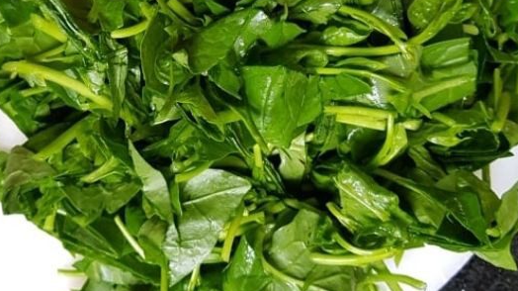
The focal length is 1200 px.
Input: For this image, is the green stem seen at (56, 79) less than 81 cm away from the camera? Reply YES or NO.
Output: YES
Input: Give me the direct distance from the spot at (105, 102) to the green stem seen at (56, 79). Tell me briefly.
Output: Close to 2.0 cm.
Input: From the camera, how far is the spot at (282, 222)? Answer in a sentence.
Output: It's about 44.7 cm away.
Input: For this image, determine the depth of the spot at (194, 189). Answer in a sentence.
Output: It's 44.4 cm away.
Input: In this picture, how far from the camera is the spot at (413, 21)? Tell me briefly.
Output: Close to 43.0 cm.
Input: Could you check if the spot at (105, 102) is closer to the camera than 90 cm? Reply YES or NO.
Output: YES
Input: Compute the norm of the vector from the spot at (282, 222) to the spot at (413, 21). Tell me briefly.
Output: About 8.9 cm, straight-line.
